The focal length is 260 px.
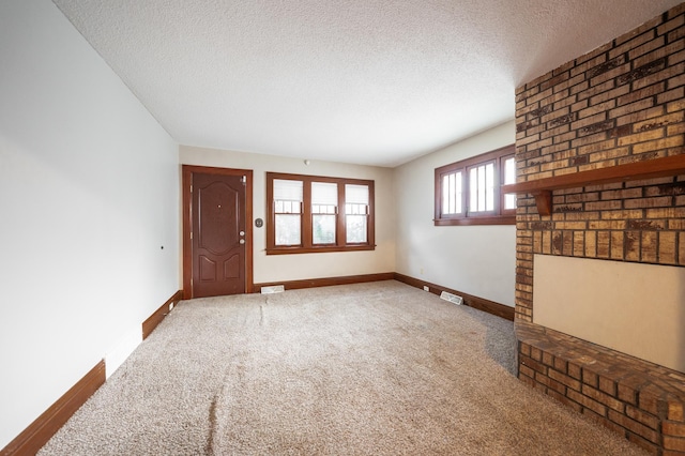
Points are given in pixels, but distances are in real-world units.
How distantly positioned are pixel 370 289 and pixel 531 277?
3.06 m

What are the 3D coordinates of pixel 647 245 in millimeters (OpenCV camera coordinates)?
(2079, 121, 1750)

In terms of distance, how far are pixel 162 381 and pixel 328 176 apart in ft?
14.2

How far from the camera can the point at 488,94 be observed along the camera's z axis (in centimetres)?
277

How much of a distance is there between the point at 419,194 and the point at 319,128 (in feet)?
8.30

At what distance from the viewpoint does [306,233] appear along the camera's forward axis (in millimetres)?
5324

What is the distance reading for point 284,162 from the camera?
5.14 metres

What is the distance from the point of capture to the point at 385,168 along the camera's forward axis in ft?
19.9

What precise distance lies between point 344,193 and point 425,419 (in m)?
4.50

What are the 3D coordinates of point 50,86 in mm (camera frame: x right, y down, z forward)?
(-1807, -879, 1588)

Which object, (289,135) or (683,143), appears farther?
(289,135)

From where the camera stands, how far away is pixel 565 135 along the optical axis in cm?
221

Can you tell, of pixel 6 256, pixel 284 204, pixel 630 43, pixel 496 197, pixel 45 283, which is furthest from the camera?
pixel 284 204

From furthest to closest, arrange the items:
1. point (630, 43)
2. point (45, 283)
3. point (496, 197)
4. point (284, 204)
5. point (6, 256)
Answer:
point (284, 204), point (496, 197), point (630, 43), point (45, 283), point (6, 256)

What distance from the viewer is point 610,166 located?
1813 mm

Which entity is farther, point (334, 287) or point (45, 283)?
point (334, 287)

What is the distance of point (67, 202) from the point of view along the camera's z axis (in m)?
1.74

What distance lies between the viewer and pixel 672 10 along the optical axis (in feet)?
5.39

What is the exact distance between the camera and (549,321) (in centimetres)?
229

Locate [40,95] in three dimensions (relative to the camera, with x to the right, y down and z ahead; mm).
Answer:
(-1773, -775, 1503)

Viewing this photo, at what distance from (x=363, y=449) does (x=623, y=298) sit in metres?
2.10

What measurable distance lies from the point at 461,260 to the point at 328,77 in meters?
3.38

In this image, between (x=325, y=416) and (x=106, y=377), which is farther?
(x=106, y=377)
